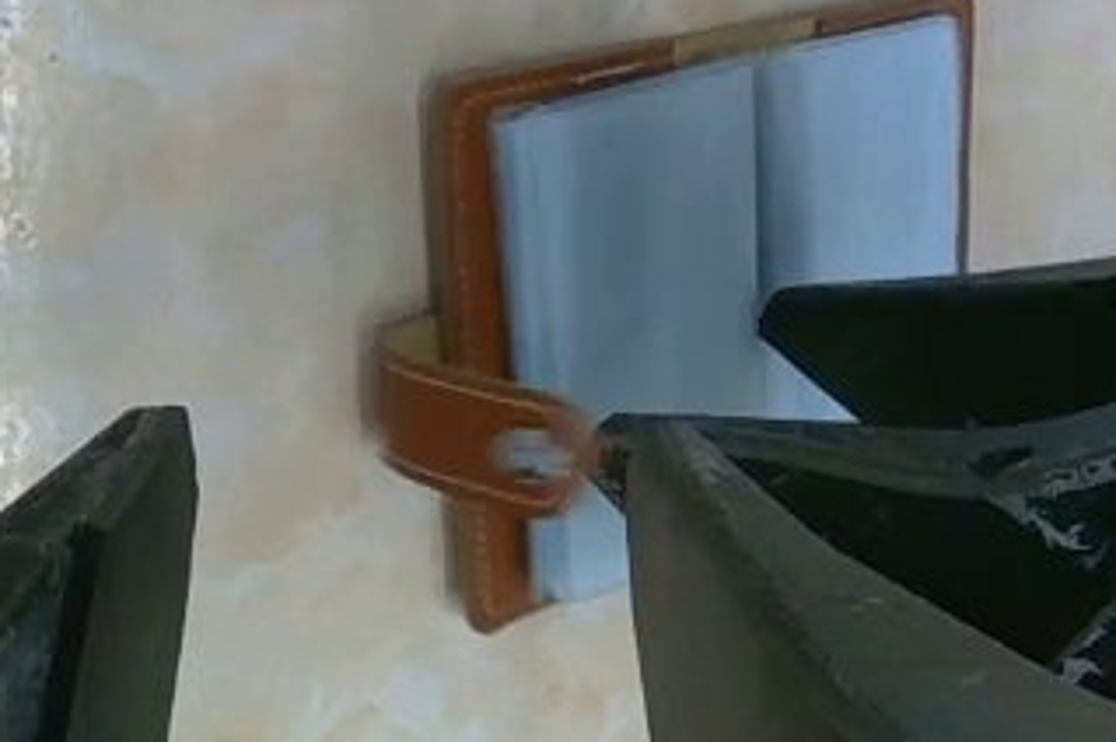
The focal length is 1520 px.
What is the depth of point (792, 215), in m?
0.308
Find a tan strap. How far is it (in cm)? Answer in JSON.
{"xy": [481, 435], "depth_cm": 25.1}
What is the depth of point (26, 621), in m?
0.091
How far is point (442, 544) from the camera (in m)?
0.281
